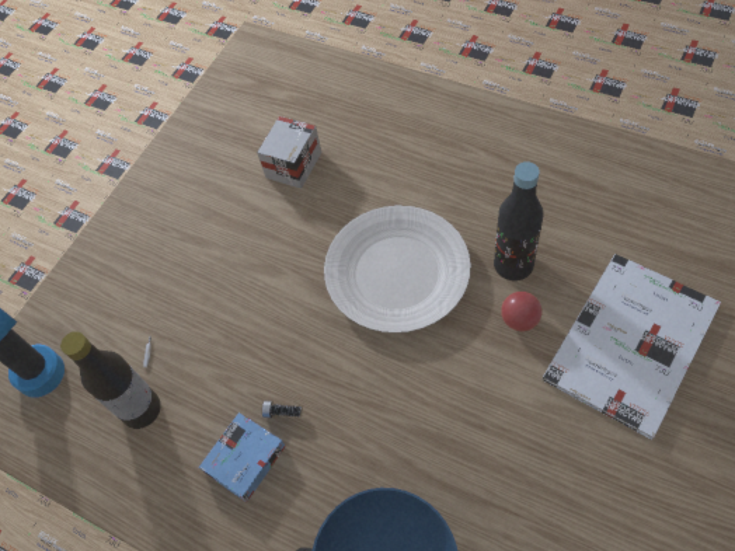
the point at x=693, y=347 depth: 104.8 centimeters
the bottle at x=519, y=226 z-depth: 101.2 centimeters
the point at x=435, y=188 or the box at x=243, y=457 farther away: the point at x=435, y=188
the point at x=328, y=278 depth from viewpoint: 114.3 centimeters
